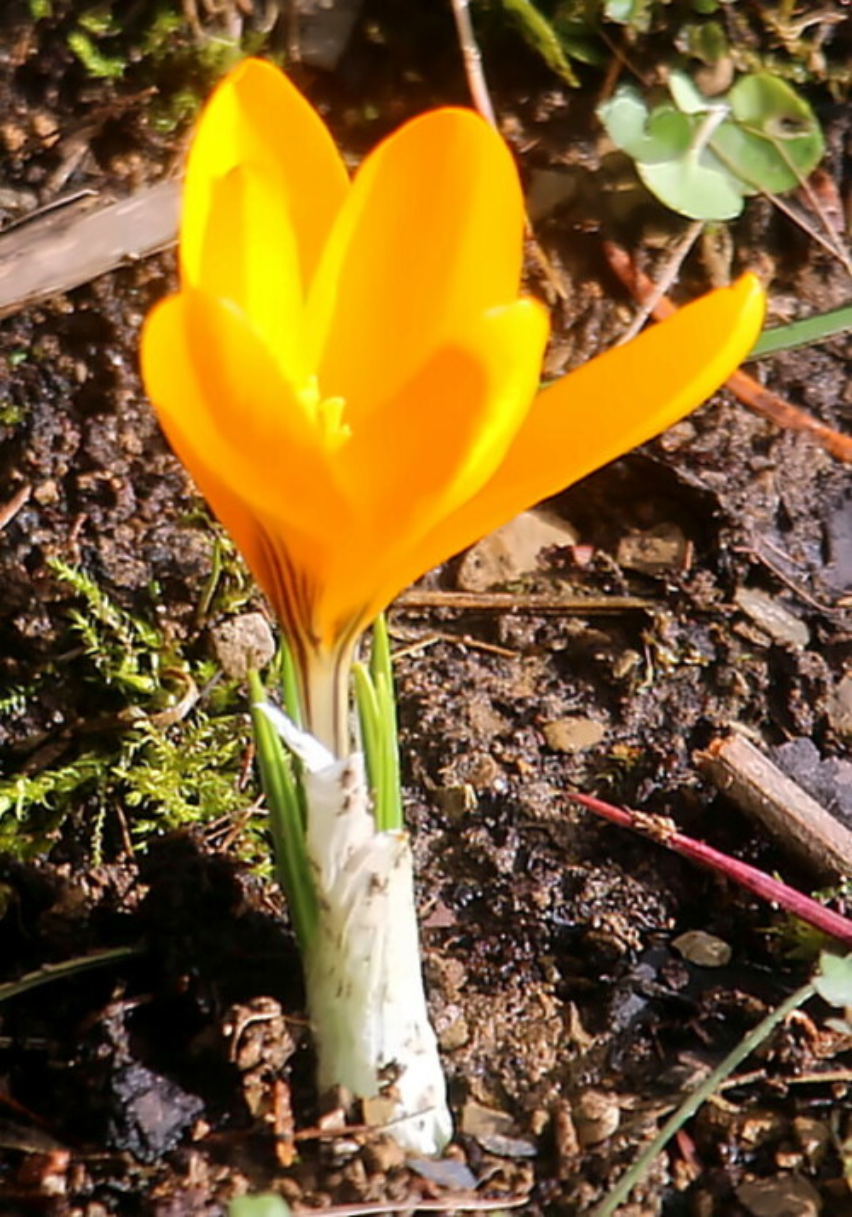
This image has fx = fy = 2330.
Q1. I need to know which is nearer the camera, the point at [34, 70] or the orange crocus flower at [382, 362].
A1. The orange crocus flower at [382, 362].

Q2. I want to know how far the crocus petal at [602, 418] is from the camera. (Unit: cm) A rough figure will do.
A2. 16 centimeters.

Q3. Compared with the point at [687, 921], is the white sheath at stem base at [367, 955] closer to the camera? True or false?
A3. True.

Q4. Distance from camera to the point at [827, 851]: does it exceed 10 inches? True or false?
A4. False.

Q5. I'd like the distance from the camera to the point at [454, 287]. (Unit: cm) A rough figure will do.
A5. 17 centimeters.

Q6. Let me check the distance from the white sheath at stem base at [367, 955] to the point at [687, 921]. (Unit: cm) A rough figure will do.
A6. 4 centimeters.

